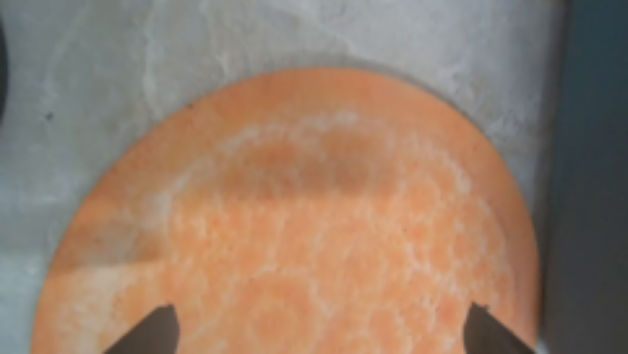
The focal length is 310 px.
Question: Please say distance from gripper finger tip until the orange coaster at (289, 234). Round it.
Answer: 3 cm

